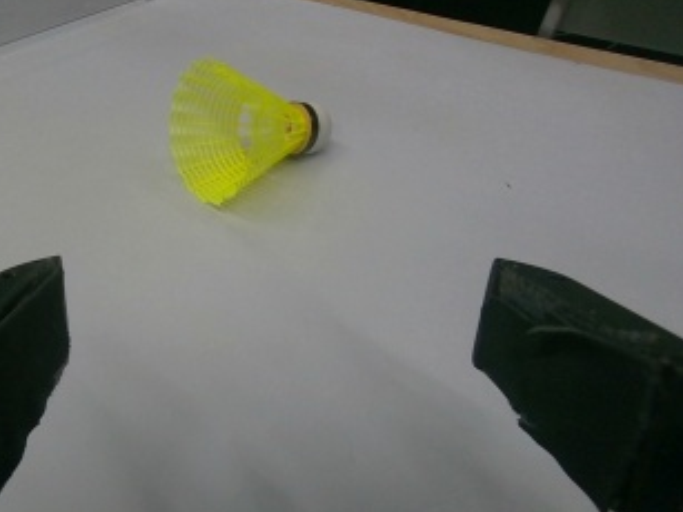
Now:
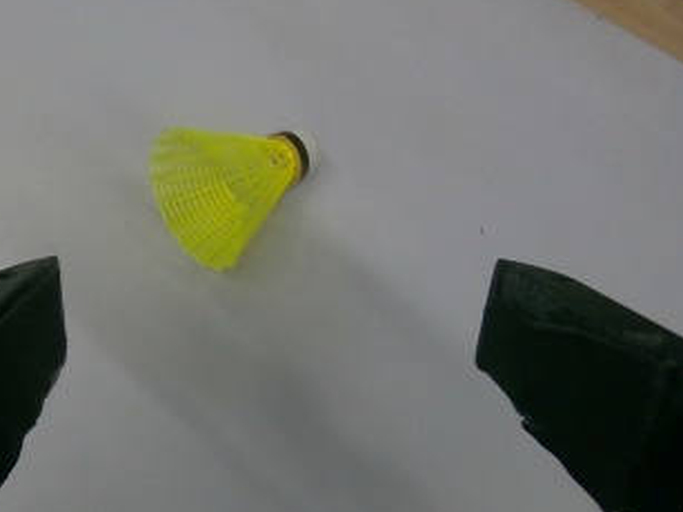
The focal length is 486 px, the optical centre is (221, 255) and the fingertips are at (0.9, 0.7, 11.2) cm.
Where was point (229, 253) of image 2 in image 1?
[230, 189]
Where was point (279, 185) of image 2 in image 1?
[287, 144]
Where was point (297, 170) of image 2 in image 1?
[306, 136]
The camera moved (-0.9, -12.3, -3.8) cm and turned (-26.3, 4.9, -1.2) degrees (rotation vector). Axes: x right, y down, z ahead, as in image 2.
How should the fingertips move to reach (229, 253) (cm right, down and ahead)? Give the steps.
Match in image 1: (230, 189)
Lens distortion: small
Corrected for the turn = (230, 189) rotated by (26.3, -4.9, 1.2) degrees = (190, -74)
Shift in y = -74 - 253 = -327 px
Pixels from centre = -74 - 255 = -329 px
Depth = (focal length * move down - pixels from centre * move ahead) / shift = (486 * (-12.3) - (-329) * (-3.8)) / (-327) = (-5977.8 - 1250.2) / (-327) = -7228 / (-327) = 22.1 cm
Right of the camera = (x - centre x) * depth / focal length = (229 - 221) * 22.1 / 486 = 0.4 cm
Down from the camera = (y - centre y) * depth / focal length = (253 - 255) * 22.1 / 486 = -0.1 cm
From the fingertips = (right, down, depth) - fingertips = (0.4, -0.1, 22.1) - (0.9, 0.7, 11.2) = (-0.5, -0.8, 10.9) cm
Would closing now pinch that exact spot? no
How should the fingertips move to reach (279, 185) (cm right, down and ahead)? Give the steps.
Match in image 1: (287, 144)
Lens distortion: small
Corrected for the turn = (287, 144) rotated by (26.3, -4.9, 1.2) degrees = (261, -137)
Shift in y = -137 - 185 = -322 px
Pixels from centre = -137 - 255 = -392 px
Depth = (focal length * move down - pixels from centre * move ahead) / shift = (486 * (-12.3) - (-392) * (-3.8)) / (-322) = (-5977.8 - 1489.6) / (-322) = -7467.4 / (-322) = 23.2 cm
Right of the camera = (x - centre x) * depth / focal length = (279 - 221) * 23.2 / 486 = 2.8 cm
Down from the camera = (y - centre y) * depth / focal length = (185 - 255) * 23.2 / 486 = -3.3 cm
From the fingertips = (right, down, depth) - fingertips = (2.8, -3.3, 23.2) - (0.9, 0.7, 11.2) = (1.9, -4.0, 12.0) cm
Would closing now pinch that exact spot? no
